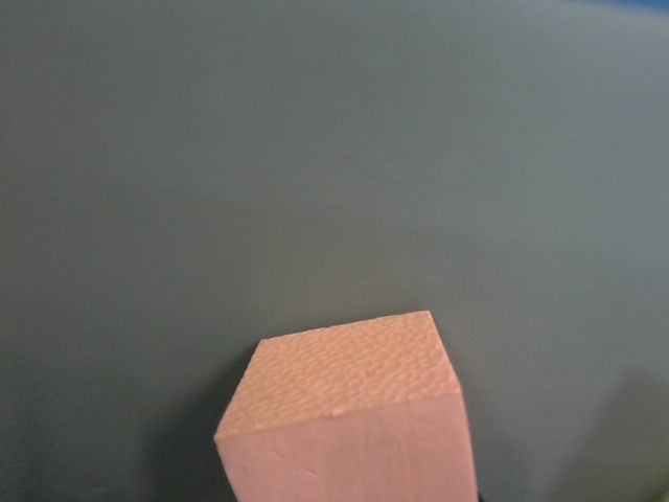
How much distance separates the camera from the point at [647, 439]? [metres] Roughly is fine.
About 0.18 metres
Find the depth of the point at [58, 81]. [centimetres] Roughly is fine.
About 16 centimetres
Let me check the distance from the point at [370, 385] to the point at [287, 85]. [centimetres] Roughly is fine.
About 10 centimetres
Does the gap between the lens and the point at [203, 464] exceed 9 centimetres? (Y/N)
Y
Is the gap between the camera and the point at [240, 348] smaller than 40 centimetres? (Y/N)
Y
